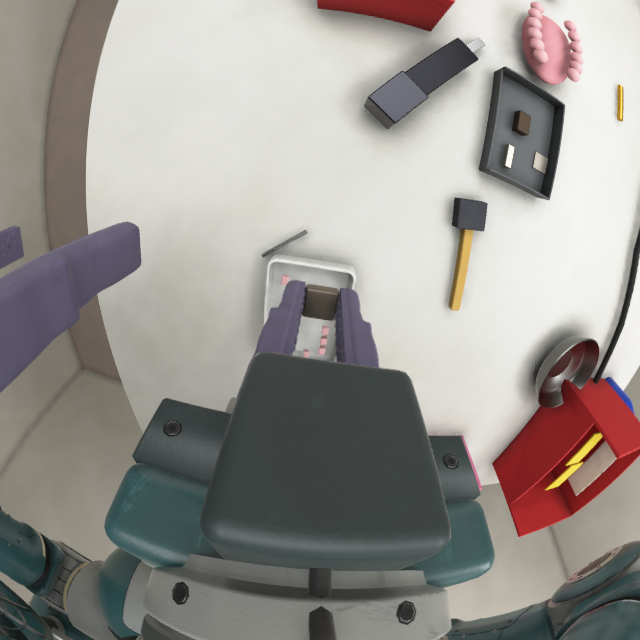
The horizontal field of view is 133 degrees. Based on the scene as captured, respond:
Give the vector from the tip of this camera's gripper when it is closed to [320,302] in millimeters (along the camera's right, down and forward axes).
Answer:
(0, 4, -7)

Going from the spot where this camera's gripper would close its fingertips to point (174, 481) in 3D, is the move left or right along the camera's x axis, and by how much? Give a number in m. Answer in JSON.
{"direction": "left", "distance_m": 0.029}

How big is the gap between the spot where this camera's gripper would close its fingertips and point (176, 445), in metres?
0.129

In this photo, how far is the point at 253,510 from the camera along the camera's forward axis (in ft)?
0.082

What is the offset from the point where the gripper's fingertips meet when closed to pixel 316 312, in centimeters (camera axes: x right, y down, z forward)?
(-0.3, 1.0, -0.3)

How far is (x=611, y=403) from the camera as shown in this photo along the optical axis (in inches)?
12.83

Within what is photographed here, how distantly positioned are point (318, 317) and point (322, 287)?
19 mm

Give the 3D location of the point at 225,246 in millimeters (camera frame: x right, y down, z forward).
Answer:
(-114, -89, 313)

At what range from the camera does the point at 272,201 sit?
0.938 feet

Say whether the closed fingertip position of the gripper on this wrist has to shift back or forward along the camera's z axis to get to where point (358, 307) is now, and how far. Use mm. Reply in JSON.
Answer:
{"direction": "back", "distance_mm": 22}

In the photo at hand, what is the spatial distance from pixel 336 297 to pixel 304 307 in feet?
0.066

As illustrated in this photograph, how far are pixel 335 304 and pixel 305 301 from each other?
0.058 feet

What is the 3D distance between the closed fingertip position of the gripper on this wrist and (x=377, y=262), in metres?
0.172

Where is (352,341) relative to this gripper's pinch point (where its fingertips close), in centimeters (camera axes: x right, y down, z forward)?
(1.3, 2.3, -5.3)

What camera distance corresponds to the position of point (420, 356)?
1.253 ft

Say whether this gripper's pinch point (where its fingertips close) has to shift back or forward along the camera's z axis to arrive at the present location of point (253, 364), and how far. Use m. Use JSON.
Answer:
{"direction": "back", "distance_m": 0.121}

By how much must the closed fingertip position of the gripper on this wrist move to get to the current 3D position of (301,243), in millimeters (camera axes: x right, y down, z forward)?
(-22, -74, 141)

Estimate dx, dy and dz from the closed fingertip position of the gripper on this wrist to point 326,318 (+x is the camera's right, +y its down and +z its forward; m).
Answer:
(0.003, 0.013, -0.002)

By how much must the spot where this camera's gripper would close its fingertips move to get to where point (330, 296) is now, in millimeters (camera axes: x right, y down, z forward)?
(5, 1, -9)

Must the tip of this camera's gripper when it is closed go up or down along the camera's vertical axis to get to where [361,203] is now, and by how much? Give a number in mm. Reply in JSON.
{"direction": "up", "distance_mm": 114}
